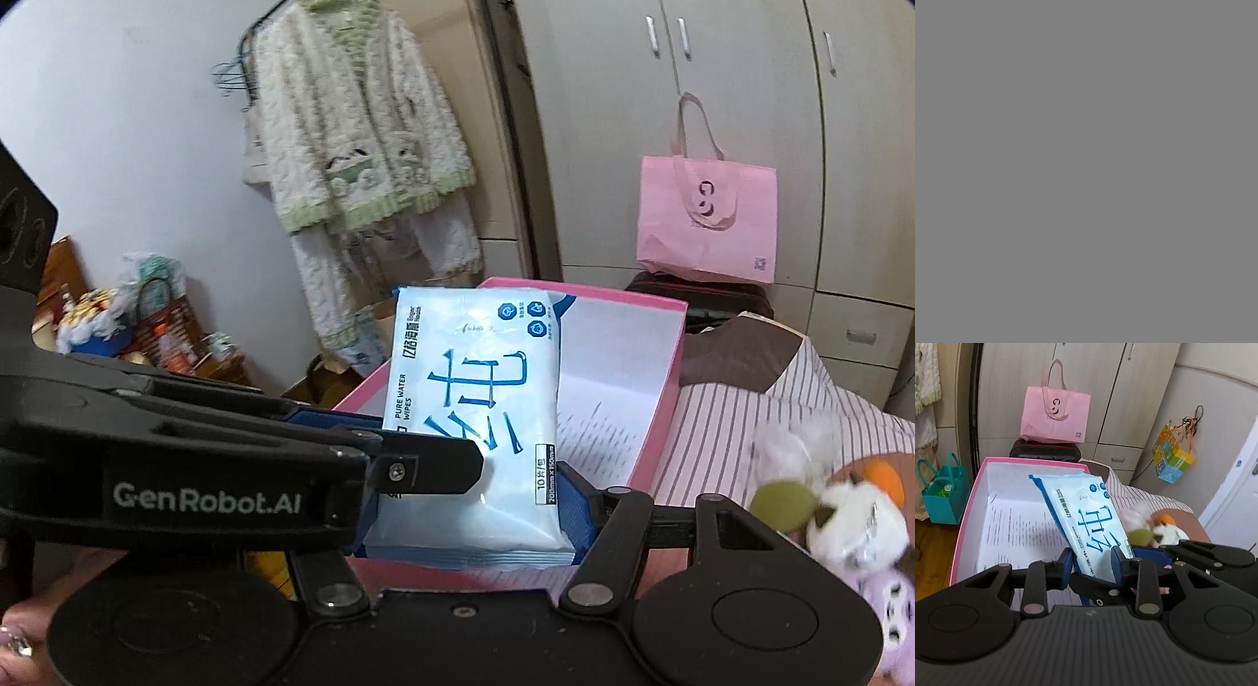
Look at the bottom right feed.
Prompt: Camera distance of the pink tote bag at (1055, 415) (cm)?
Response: 82.8 cm.

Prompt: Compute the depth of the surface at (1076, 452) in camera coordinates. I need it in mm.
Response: 952 mm.

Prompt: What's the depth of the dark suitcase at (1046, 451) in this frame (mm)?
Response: 881 mm.

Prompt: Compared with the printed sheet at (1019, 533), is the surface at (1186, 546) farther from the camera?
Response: No.

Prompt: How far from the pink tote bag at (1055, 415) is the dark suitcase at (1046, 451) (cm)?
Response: 17.6 cm.

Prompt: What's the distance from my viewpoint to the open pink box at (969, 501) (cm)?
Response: 24.5 cm.

